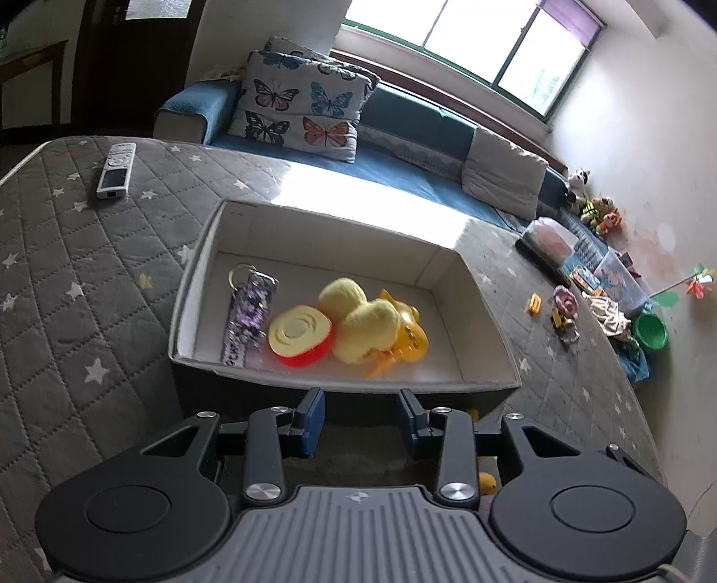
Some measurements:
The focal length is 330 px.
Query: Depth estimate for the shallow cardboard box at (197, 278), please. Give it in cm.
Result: Roughly 23.5 cm.
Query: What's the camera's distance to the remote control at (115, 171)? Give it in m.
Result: The camera is 0.340 m from the remote control at (115, 171).
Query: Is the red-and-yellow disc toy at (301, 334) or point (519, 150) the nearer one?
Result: The red-and-yellow disc toy at (301, 334) is the nearer one.
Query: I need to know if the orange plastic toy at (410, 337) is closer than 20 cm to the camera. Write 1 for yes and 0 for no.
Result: 0
